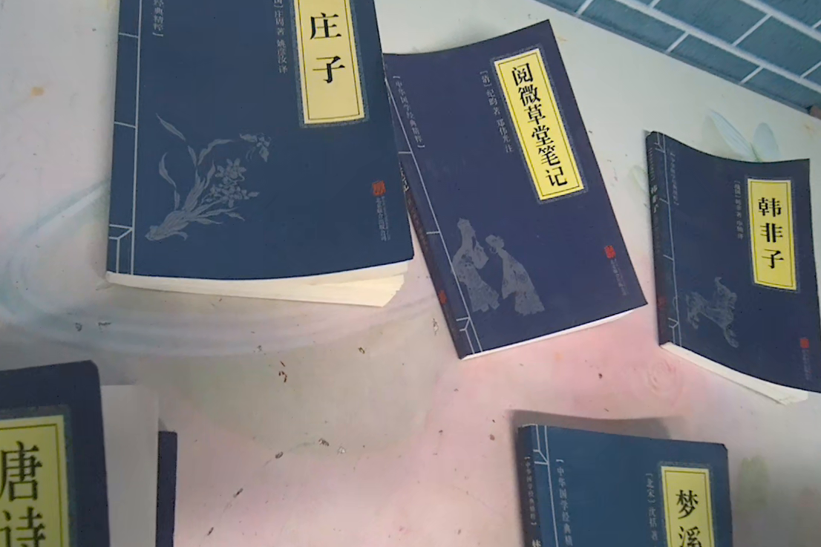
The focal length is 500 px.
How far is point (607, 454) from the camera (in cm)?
27.0
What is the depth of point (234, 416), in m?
0.212
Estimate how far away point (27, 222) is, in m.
0.203
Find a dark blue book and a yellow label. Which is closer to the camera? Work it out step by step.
Dark blue book: at (735, 266), depth ~ 37.6 cm
Yellow label: at (522, 74), depth ~ 31.4 cm
Compare the depths: 31.4 < 37.6
Answer: yellow label
